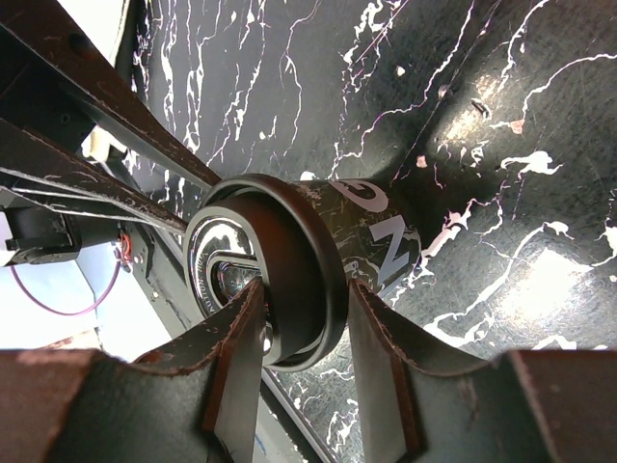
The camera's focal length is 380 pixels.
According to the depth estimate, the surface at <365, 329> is 98 mm from the camera.
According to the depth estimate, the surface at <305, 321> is 141 mm from the camera.
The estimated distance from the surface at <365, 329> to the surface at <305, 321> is 46 mm.
